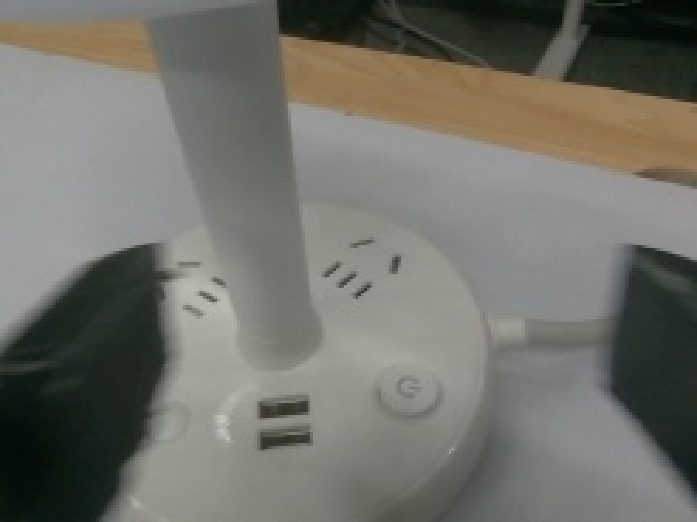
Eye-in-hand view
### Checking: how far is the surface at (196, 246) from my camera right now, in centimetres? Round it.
20 cm.

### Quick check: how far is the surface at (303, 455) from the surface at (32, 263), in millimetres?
154 mm.

